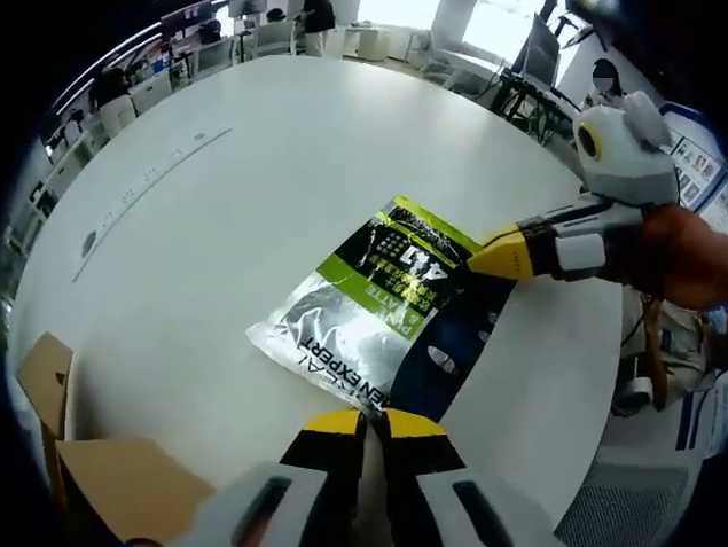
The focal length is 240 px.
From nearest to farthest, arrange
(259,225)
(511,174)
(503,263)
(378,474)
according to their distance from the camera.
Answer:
(378,474) → (503,263) → (259,225) → (511,174)

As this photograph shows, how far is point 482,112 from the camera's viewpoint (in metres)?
0.36

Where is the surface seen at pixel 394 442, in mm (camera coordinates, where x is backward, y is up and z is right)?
(-68, -57, 10)

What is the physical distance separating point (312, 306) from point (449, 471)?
118mm

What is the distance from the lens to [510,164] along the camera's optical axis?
0.27 metres

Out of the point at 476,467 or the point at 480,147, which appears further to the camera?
the point at 480,147

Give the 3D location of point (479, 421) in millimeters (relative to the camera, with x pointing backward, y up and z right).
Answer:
(-119, -93, 74)

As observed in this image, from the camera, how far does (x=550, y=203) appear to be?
24.4 centimetres

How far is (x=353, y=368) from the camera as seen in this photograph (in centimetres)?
13.0

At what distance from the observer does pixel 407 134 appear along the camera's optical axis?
0.849ft

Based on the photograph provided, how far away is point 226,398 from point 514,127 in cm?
60.6

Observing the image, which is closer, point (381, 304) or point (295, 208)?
point (381, 304)

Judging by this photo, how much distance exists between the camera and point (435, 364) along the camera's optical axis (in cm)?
13.4

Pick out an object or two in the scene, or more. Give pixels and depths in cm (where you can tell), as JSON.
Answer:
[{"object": "cardboard shoe box", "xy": [106, 481]}, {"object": "white table", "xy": [226, 218], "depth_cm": 17.4}, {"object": "soft pouch", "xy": [381, 312], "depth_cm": 14.7}]

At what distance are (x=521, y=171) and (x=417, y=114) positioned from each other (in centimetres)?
17.1

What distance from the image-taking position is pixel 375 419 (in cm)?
11.6

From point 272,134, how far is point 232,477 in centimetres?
32.2

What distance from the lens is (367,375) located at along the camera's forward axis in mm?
129
